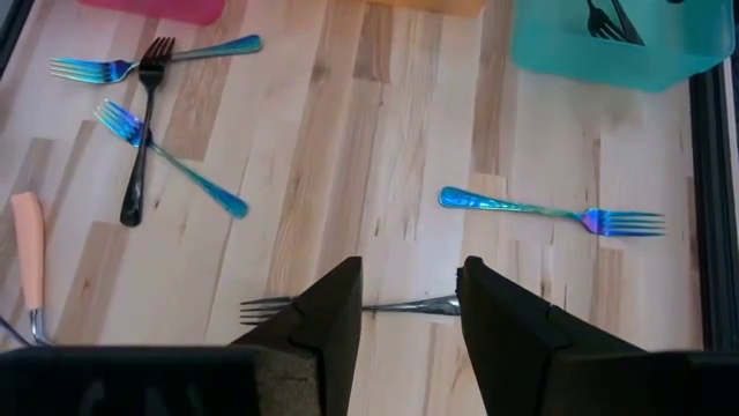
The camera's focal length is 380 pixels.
[request] Camera distance of point column 125, row 75? Answer in cm. Digits only.
[reply] 39
[request] hey which is further back, the dark fork at column 381, row 306 or point column 685, row 95
[reply] point column 685, row 95
[request] Depth estimate for point column 90, row 69, please. Answer in cm. Digits only.
[reply] 38
[request] Work out how far point column 268, row 172 is from the camera's viewpoint. Answer in cm. Digits only.
[reply] 37
[request] Range to point column 164, row 205? Answer in cm. Digits only.
[reply] 36
